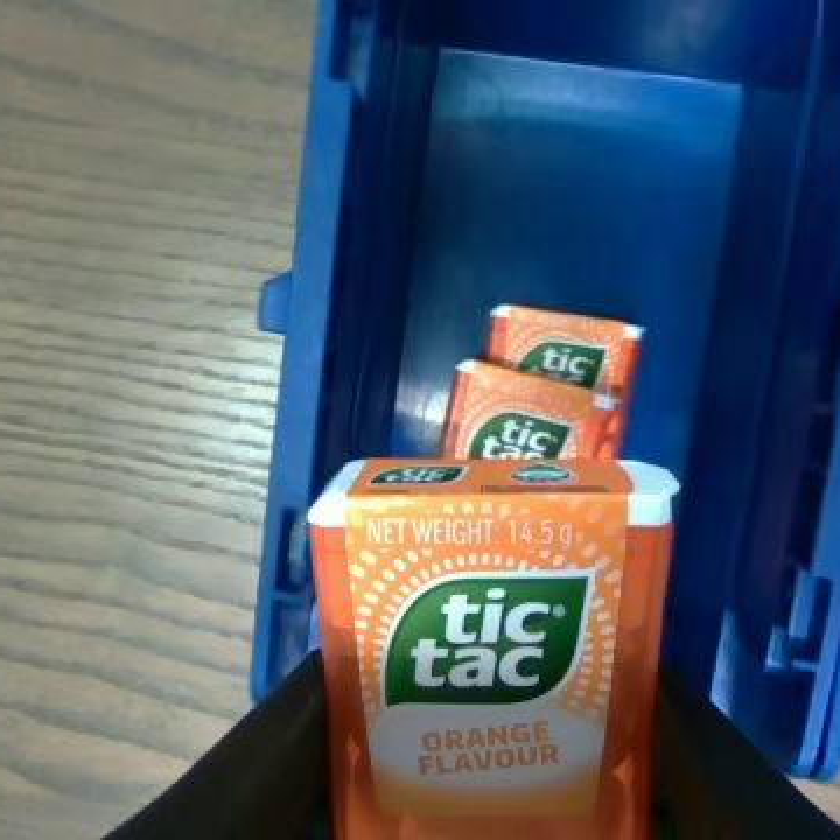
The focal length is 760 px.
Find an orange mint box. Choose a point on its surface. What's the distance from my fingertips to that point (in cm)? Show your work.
Where the fingertips would meet: pixel (478, 702), depth ≈ 9.6 cm
Orange mint box: pixel (488, 558), depth ≈ 7.9 cm
Forward = object depth - fingertip depth = 7.9 - 9.6 = -1.7 cm
Right of the fingertips ≈ 0.1 cm
Down from the fingertips ≈ -2.1 cm
Distance = sqrt(forward^2 + right^2 + down^2) = sqrt((-1.7)^2 + 0.1^2 + (-2.1)^2) = 2.7 cm
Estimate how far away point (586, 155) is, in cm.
19.8
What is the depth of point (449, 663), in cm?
8.1
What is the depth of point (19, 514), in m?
0.215
